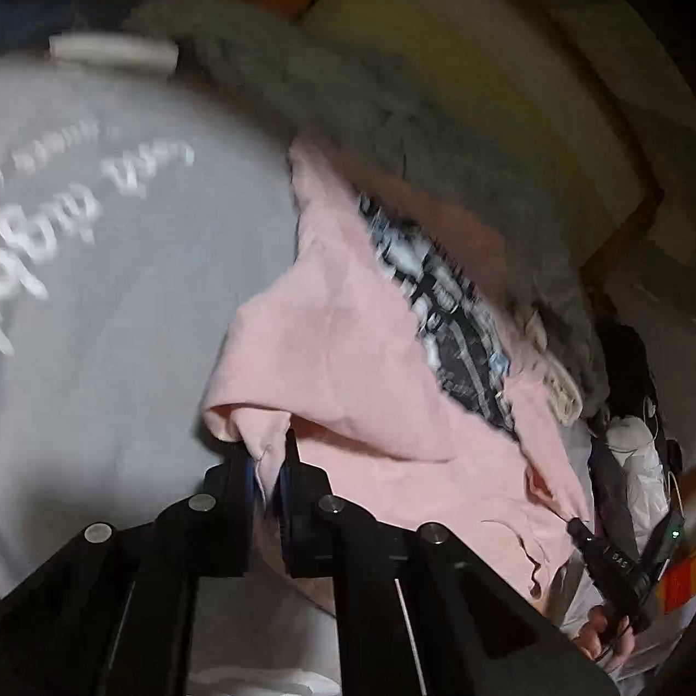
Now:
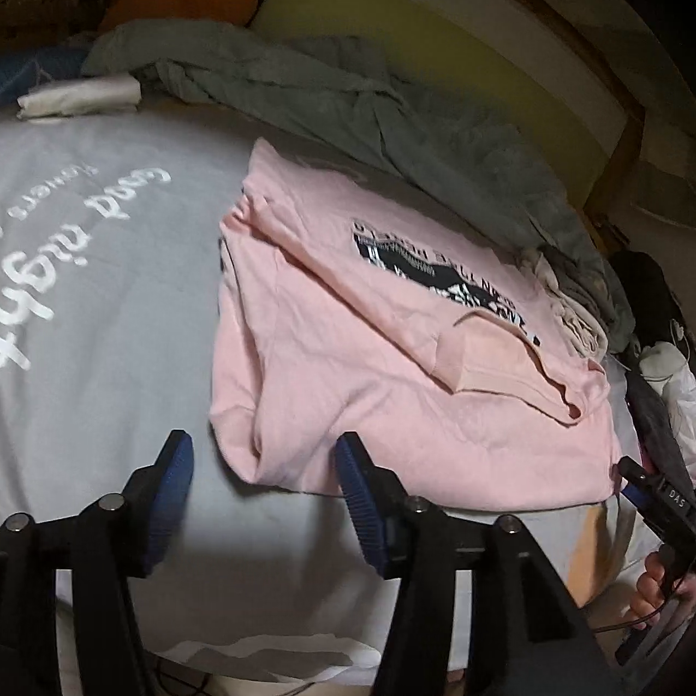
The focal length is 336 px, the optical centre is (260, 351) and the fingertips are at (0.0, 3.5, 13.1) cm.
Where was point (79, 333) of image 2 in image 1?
[73, 321]
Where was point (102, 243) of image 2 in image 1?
[113, 217]
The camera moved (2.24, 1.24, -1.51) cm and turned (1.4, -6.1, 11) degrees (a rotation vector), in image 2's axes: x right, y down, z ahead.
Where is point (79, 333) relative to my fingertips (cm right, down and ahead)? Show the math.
Same point in image 1: (73, 321)
Lens distortion: large, but it mostly cancels out here
Without the rotation = (73, 321) rotated by (-1.4, 6.1, -11) degrees = (116, 362)
Disparity in x = 116 − 79 = 37 px
Pixels from centre = 116 − 260 = -144 px
Depth = (focal length × move right − pixels from centre × move ahead) / disparity = (336 × 2.24 − (-144) × (-1.51)) / 37 = (752.64 − 217.44) / 37 = 535.2 / 37 = 14.5 cm
Right of the camera ≈ -8.7 cm
Down from the camera ≈ -0.9 cm
From the fingertips = (right, down, depth) − fingertips = (-8.7, -0.9, 14.5) − (0.0, 3.5, 13.1) = (-8.7, -4.4, 1.4) cm
Is that point where the fingertips would close? no
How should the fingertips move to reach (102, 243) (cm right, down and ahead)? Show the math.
Same point in image 1: (113, 217)
Lens distortion: large, but it mostly cancels out here
Without the rotation = (113, 217) rotated by (-1.4, 6.1, -11) degrees = (134, 257)
Disparity in x = 134 − 102 = 32 px
Pixels from centre = 134 − 260 = -126 px
Depth = (focal length × move right − pixels from centre × move ahead) / disparity = (336 × 2.24 − (-126) × (-1.51)) / 32 = (752.64 − 190.26) / 32 = 562.38 / 32 = 17.6 cm
Right of the camera ≈ -9.3 cm
Down from the camera ≈ -6.4 cm
From the fingertips = (right, down, depth) − fingertips = (-9.3, -6.4, 17.6) − (0.0, 3.5, 13.1) = (-9.3, -9.9, 4.5) cm
Is that point where the fingertips would close? no
